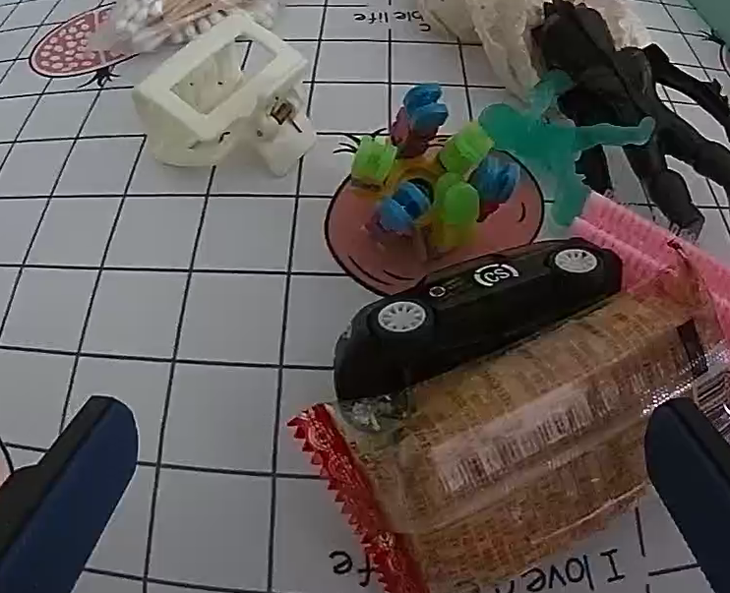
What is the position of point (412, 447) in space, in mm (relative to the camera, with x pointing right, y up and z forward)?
(9, -29, 114)

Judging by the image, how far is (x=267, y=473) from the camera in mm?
141

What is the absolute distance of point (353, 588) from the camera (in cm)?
12.6

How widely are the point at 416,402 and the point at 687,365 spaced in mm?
61

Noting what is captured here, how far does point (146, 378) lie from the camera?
0.507 feet

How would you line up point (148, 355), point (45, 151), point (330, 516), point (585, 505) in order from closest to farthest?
point (585, 505) < point (330, 516) < point (148, 355) < point (45, 151)

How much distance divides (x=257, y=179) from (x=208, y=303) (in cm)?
4.9

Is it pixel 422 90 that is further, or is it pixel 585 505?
pixel 422 90

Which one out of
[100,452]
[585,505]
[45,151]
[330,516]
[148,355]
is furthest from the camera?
[45,151]

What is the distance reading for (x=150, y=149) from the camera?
20.2 cm

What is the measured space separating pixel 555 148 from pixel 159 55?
0.550ft

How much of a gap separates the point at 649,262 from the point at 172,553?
0.456ft

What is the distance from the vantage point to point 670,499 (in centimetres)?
9.6

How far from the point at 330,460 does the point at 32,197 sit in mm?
147

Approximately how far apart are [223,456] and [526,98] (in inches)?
6.26

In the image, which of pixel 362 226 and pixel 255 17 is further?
pixel 255 17

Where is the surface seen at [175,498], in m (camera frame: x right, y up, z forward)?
(-0.046, -0.050, 0.137)

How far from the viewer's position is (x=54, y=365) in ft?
0.51

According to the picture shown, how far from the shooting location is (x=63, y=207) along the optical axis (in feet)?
0.62

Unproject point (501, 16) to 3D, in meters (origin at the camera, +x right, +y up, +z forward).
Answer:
(0.050, 0.103, 0.203)

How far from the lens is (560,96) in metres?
0.19

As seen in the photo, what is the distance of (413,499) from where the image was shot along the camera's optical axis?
0.11 meters

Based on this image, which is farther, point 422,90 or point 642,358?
point 422,90
